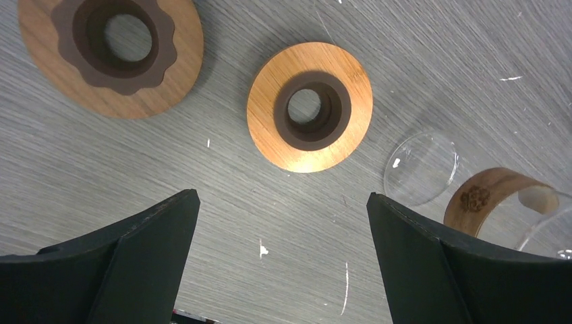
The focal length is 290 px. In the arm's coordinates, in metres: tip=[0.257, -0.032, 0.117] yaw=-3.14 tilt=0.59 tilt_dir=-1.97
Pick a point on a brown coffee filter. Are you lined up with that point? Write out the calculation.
Brown coffee filter: at (306, 146)
Spot straight below the gripper: (251, 145)
Error right in the picture ≈ 0.039 m
Error up in the picture ≈ 0.003 m
Picture right, in the arm's axes = (cos(yaw), sin(yaw)) = (cos(-3.14), sin(-3.14)) = (-1.000, -0.002)
Picture up, in the arm's axes = (-sin(yaw), cos(yaw)) = (0.002, -1.000)
Move = error right · picture right + error up · picture up = 0.039 · (-1.000, -0.002) + 0.003 · (0.002, -1.000) = (-0.039, -0.003) m
New position = tip + move = (0.257, -0.032) + (-0.039, -0.003) = (0.218, -0.035) m
Length of the move = √((-0.039)² + (-0.003)²) = 0.039 m
Lined up (within 0.02 m)? 0.039 ≥ 0.02, so no
